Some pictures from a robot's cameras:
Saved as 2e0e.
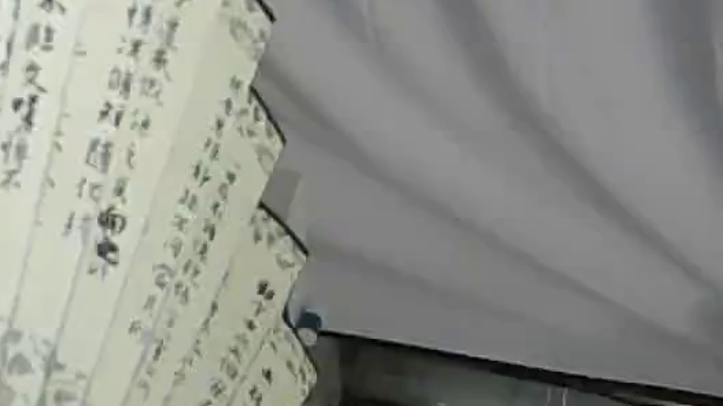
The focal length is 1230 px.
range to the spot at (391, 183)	2.03 m
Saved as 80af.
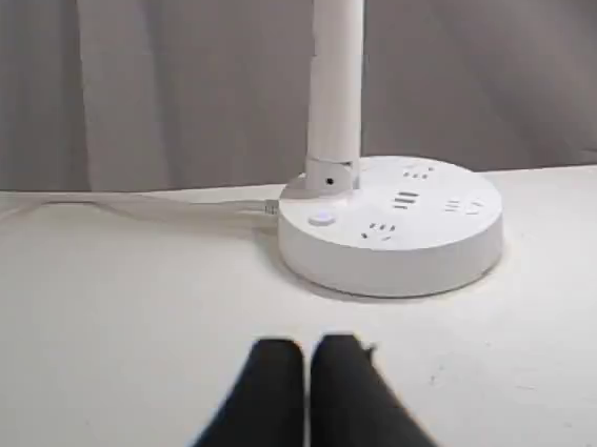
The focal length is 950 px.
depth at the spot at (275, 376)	0.11 m
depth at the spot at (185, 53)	1.35 m
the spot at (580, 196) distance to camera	0.68 m
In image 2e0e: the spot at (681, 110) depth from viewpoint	1.79 m
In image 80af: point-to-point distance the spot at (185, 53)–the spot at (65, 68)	0.18 m
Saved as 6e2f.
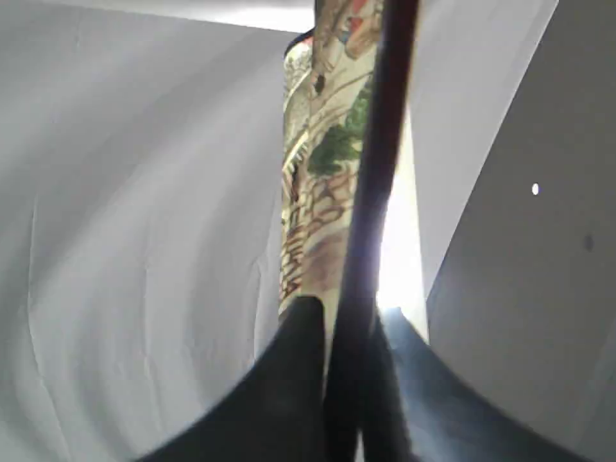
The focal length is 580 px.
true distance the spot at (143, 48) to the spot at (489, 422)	1.04 m
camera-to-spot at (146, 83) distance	1.05 m
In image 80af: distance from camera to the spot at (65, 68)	1.37 m
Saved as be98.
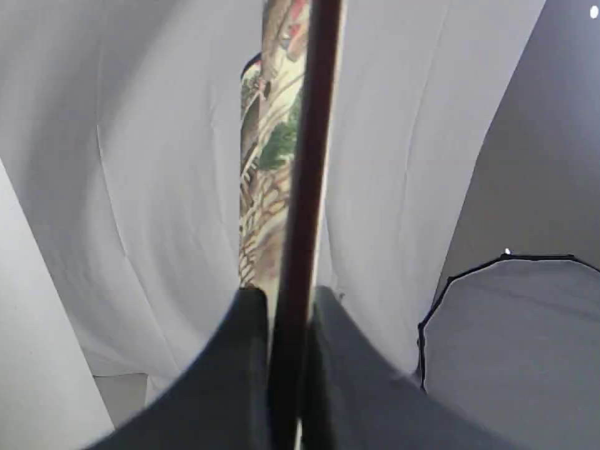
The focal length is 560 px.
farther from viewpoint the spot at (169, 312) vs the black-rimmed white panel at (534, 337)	The black-rimmed white panel at (534, 337)
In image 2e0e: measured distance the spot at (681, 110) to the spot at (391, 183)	0.49 m
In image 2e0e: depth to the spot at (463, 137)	1.89 m
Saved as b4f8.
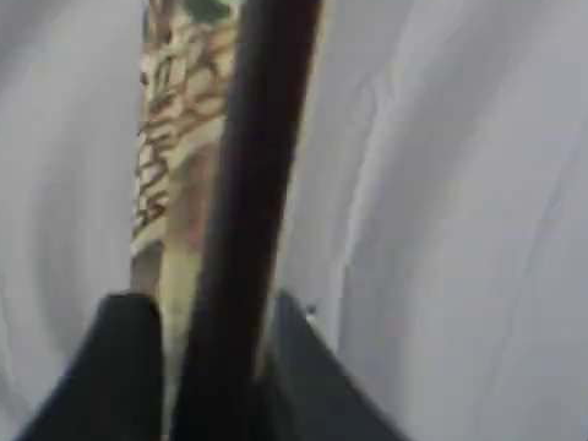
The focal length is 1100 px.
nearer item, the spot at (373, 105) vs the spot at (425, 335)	The spot at (373, 105)
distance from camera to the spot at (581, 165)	1.51 m
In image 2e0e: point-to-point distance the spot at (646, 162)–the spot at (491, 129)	0.27 m
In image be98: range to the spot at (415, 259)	1.90 m
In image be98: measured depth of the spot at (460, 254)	2.44 m
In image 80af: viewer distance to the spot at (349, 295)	0.57 m
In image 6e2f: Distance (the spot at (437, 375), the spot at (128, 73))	1.04 m
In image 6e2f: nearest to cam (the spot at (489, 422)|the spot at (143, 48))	The spot at (489, 422)
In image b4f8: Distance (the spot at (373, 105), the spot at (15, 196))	0.48 m
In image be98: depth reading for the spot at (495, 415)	2.49 m
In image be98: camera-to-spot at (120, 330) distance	1.68 m
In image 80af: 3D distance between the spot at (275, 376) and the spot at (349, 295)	0.47 m
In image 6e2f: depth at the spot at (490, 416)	0.07 m
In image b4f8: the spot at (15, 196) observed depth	1.42 m
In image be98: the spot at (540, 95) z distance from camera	1.93 m
